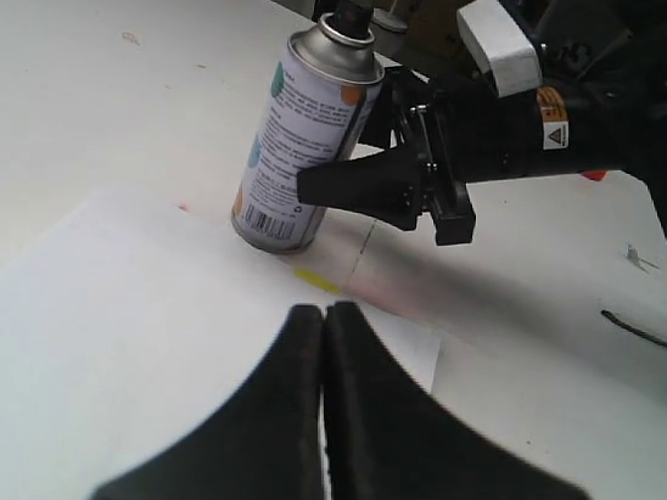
In the direction the fingers point, how far is the can at 298,142 ahead of the jaws?
1) 6.5cm
2) 11.9cm
3) 21.8cm
3
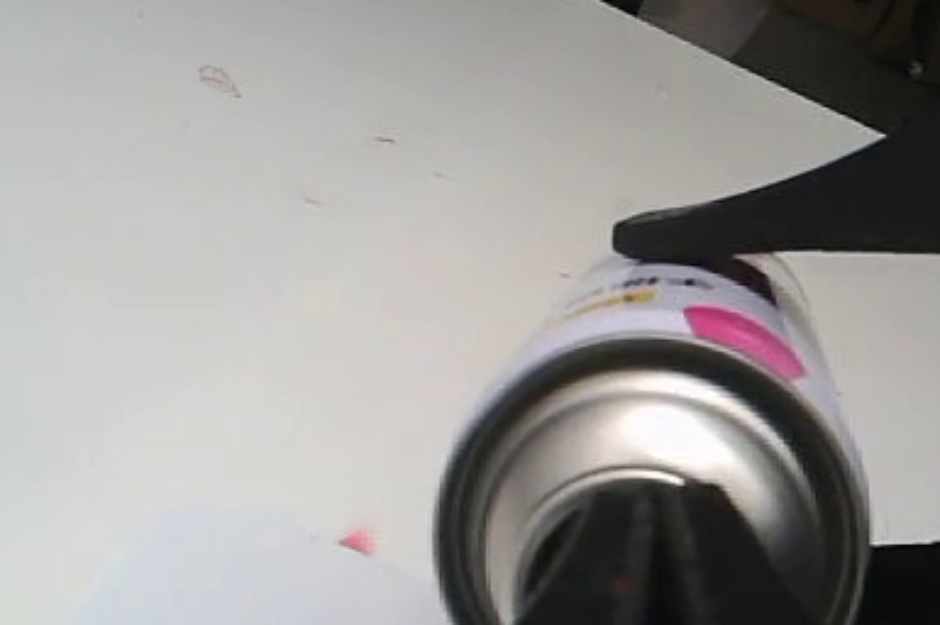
In the direction the fingers point, how far is the can at 765,391 ahead of the jaws?
1) 20.1cm
2) 10.5cm
3) 2.8cm
4) 5.4cm
3
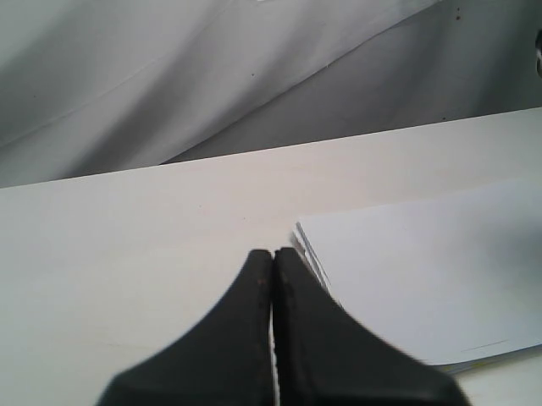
In the direction the fingers point, how far is the paper at 423,271 ahead of the jaws?
1) 13.7cm
2) 7.3cm
3) 3.9cm
4) 25.7cm
4
